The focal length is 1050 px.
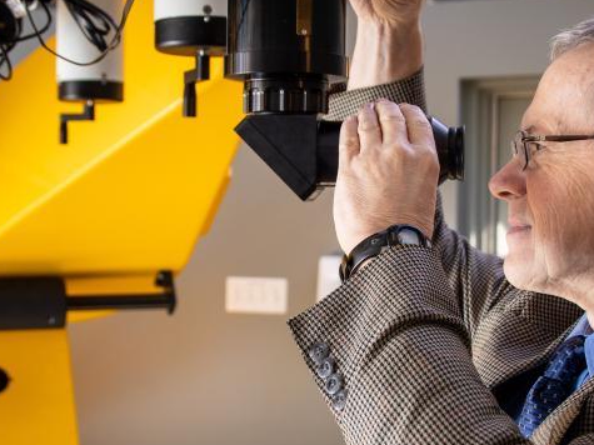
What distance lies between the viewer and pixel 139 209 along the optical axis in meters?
1.48

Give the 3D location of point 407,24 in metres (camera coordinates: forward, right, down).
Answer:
(1.21, 0.13, -0.23)

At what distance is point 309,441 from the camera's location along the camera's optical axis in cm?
308

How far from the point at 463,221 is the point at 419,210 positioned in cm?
217

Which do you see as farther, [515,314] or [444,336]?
[515,314]

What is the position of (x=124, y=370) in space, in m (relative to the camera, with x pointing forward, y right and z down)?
(3.07, -0.51, 0.44)

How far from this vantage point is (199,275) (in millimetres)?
3061

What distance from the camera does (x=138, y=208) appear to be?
1477 millimetres

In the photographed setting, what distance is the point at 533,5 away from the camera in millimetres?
2780

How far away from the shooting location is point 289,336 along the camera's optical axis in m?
2.98

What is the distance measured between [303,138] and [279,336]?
7.34 ft

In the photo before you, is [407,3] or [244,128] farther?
[407,3]

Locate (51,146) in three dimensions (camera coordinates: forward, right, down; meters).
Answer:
(1.55, -0.36, -0.11)

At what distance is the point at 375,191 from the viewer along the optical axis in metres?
0.83

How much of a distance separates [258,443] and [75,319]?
148 centimetres

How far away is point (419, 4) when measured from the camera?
3.91ft

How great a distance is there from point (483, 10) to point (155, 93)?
1.65 metres

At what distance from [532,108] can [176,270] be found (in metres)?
0.79

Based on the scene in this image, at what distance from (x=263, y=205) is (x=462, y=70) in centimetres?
68

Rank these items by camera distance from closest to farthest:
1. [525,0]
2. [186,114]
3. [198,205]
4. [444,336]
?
1. [444,336]
2. [186,114]
3. [198,205]
4. [525,0]

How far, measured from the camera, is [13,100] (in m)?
1.65

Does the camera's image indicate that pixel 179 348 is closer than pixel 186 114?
No

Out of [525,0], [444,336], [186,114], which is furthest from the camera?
[525,0]
